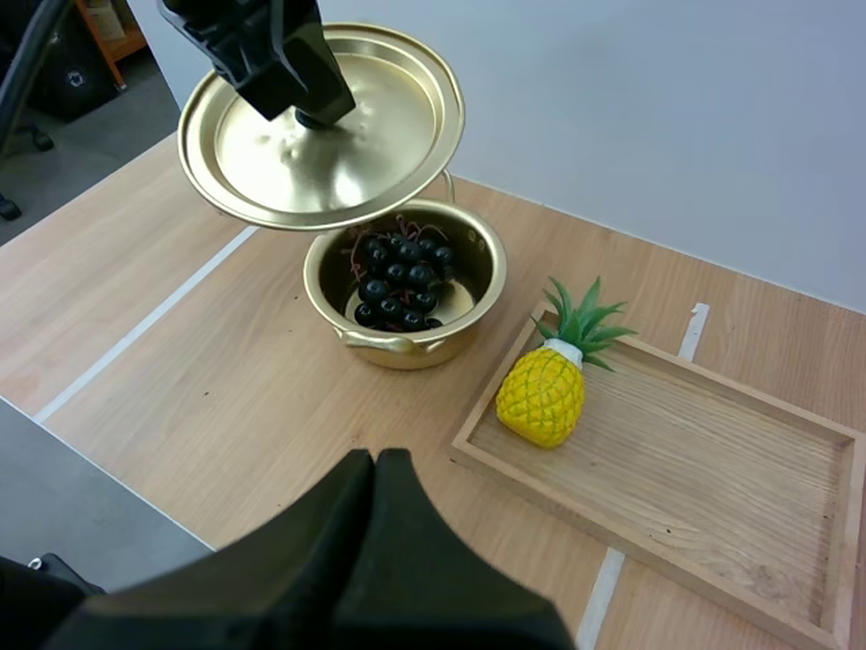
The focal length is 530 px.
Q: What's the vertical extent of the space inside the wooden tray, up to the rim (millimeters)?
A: 15
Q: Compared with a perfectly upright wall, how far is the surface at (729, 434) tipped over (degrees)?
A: 89
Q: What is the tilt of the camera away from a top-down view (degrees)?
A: 38
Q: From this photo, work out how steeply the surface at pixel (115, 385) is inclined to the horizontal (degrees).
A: 0
